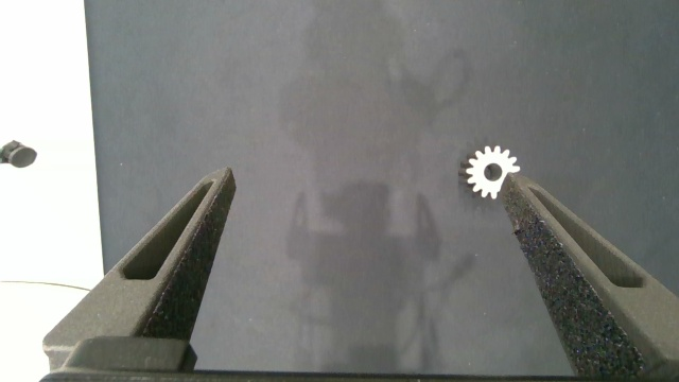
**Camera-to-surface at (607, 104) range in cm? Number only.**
29.2

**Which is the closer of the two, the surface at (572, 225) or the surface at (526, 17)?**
surface at (572, 225)

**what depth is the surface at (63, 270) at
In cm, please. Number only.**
33.0

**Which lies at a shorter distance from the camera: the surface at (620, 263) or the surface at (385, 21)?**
surface at (620, 263)

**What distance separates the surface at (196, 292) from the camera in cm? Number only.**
9.1

